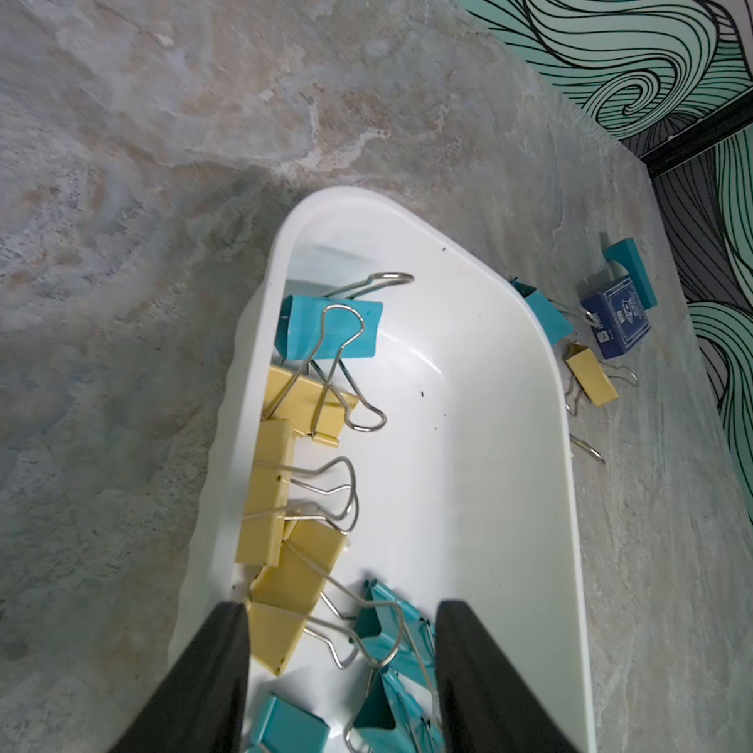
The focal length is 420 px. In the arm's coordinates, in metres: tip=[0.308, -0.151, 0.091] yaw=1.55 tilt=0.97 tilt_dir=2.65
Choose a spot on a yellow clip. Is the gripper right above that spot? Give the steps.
Yellow clip: pixel (287, 587)
Where the gripper would land: (224, 596)
Gap right in the image ≈ 0.022 m
Gap up in the image ≈ 0.002 m
Image right, in the arm's axes = (cos(yaw), sin(yaw)) = (cos(1.55), sin(1.55)) = (0.021, 1.000)
Image up, in the arm's axes = (-sin(yaw), cos(yaw)) = (-1.000, 0.021)
Move = gap right × image right + gap up × image up = 0.022 × (0.021, 1.000) + 0.002 × (-1.000, 0.021) = (-0.002, 0.022) m
New position = tip + move = (0.308, -0.151) + (-0.002, 0.022) = (0.306, -0.129) m
Distance to move = √((-0.002)² + 0.022²) = 0.022 m
Lined up (within 0.02 m)? 0.022 ≥ 0.02, so no
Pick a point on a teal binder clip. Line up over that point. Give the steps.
Teal binder clip: pixel (379, 629)
Where the gripper would land: (224, 596)
Gap right in the image ≈ 0.066 m
Gap up in the image ≈ -0.015 m
Image right, in the arm's axes = (cos(yaw), sin(yaw)) = (cos(1.55), sin(1.55)) = (0.021, 1.000)
Image up, in the arm's axes = (-sin(yaw), cos(yaw)) = (-1.000, 0.021)
Move = gap right × image right + gap up × image up = 0.066 × (0.021, 1.000) + (-0.015) × (-1.000, 0.021) = (0.016, 0.066) m
New position = tip + move = (0.308, -0.151) + (0.016, 0.066) = (0.324, -0.085) m
Distance to move = √(0.016² + 0.066²) = 0.068 m
Lined up to begin with (within 0.02 m)? 0.068 ≥ 0.02, so no
